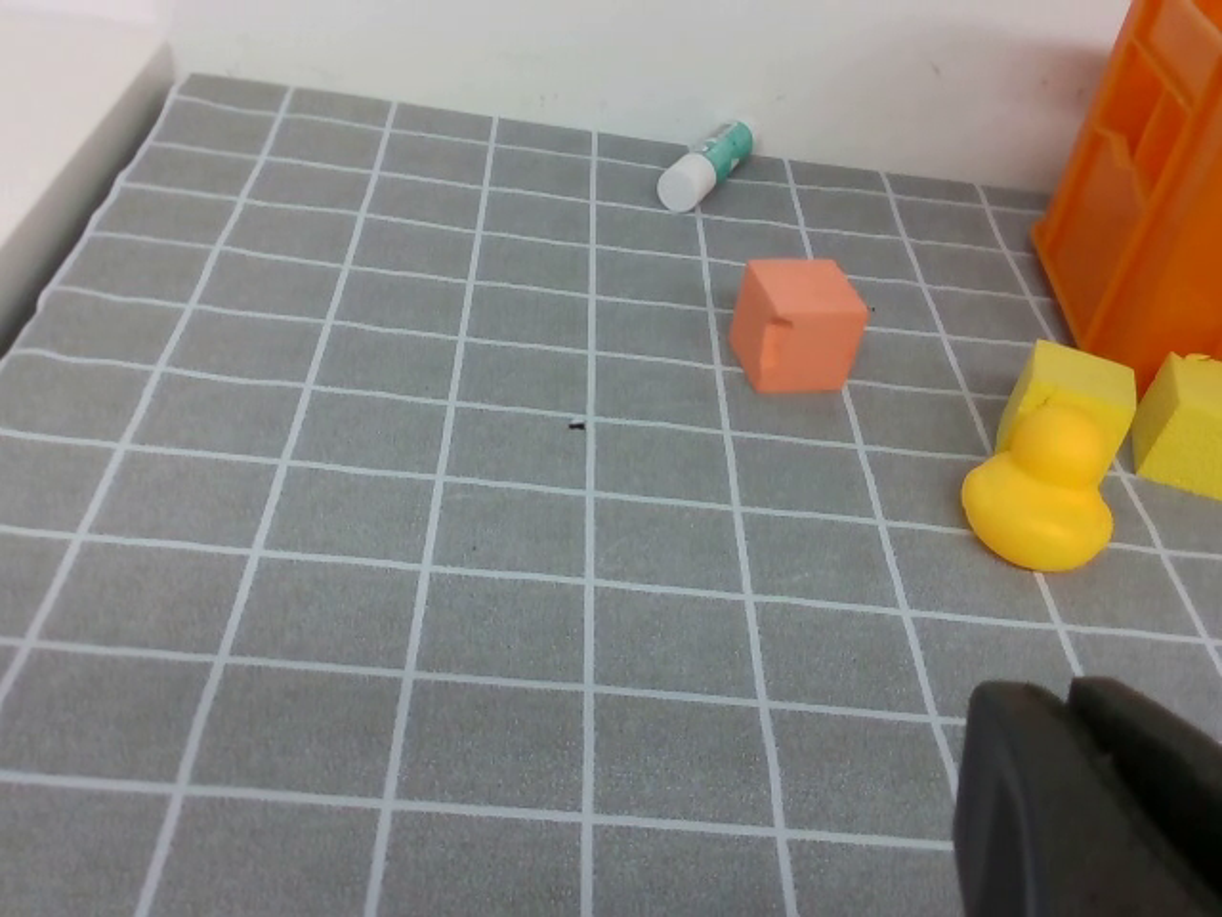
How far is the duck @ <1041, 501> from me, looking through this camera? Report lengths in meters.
0.379 meters
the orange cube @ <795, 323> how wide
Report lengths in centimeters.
5.2 centimeters
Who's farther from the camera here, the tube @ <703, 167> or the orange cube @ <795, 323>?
the tube
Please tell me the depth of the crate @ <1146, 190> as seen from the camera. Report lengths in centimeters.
44.8 centimeters
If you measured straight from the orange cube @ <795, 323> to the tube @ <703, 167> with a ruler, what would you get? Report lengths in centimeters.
14.6 centimeters
